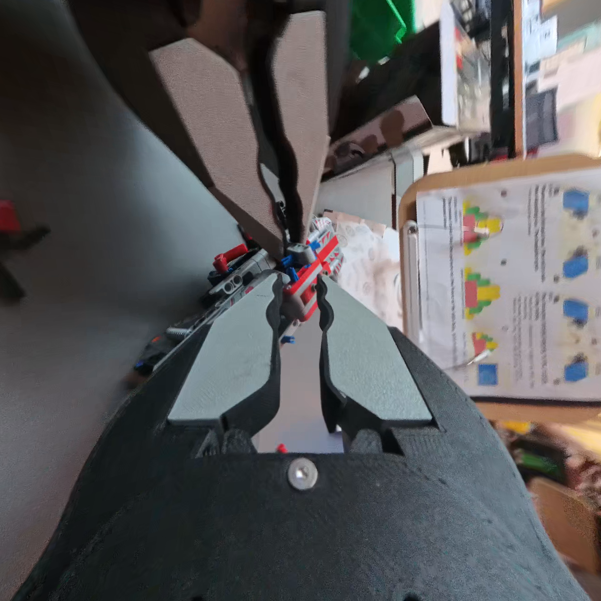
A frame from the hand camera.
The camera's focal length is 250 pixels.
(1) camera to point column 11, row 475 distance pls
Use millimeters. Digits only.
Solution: 127
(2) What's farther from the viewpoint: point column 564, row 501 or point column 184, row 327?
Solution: point column 564, row 501
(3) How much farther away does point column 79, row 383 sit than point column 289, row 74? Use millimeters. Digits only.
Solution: 50
